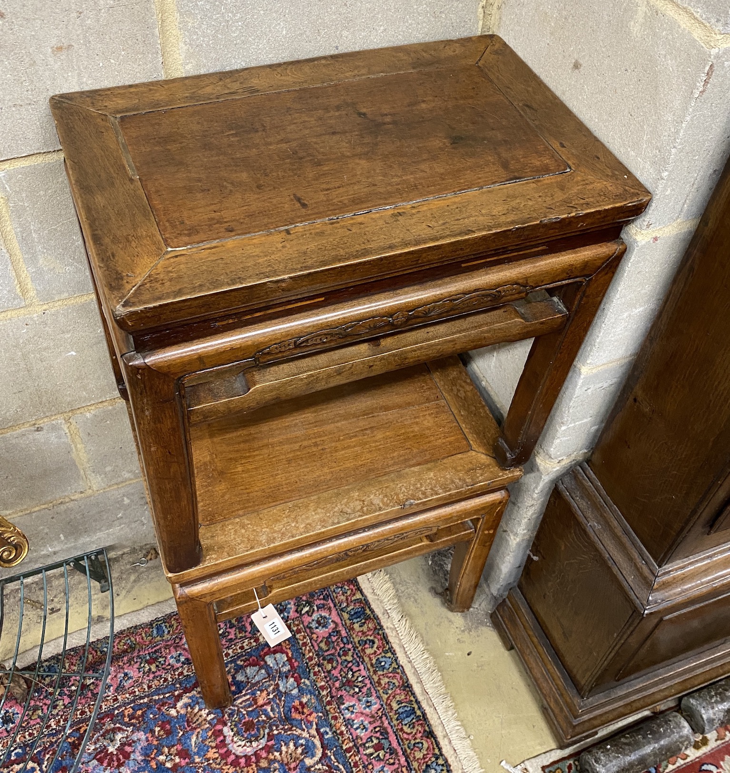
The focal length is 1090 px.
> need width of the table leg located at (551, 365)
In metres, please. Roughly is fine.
0.05 metres
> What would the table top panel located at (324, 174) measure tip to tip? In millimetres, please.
549 millimetres
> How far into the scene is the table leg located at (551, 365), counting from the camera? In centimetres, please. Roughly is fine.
129 centimetres
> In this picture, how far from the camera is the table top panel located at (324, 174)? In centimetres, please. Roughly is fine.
113 centimetres
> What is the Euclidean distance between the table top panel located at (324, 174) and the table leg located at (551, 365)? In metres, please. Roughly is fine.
0.36 metres
